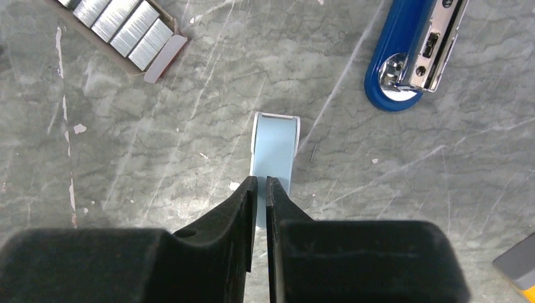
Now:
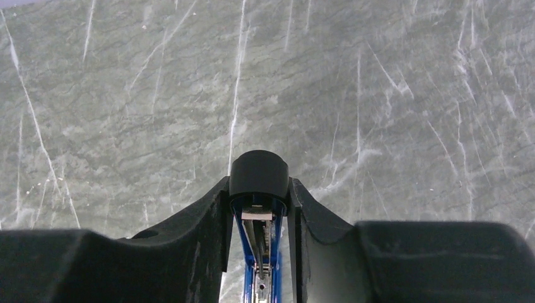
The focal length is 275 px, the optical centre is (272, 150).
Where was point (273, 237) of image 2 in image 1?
moved
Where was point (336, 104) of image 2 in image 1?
out of view
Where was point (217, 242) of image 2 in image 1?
on the gripper
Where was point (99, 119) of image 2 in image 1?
out of view
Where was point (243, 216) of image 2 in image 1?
moved
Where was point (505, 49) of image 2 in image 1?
out of view
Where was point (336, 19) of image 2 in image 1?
out of view
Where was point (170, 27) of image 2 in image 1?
out of view
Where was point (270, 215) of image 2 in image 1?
moved
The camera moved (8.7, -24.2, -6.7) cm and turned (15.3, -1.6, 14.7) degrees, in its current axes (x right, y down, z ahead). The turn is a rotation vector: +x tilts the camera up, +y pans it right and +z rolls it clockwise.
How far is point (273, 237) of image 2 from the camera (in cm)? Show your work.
In image 1: it moved, so can't triangulate
Depth by eye ≈ 15.2 cm
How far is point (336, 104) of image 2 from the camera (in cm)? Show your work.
In image 1: out of view, so can't triangulate
Depth by eye ≈ 25.4 cm
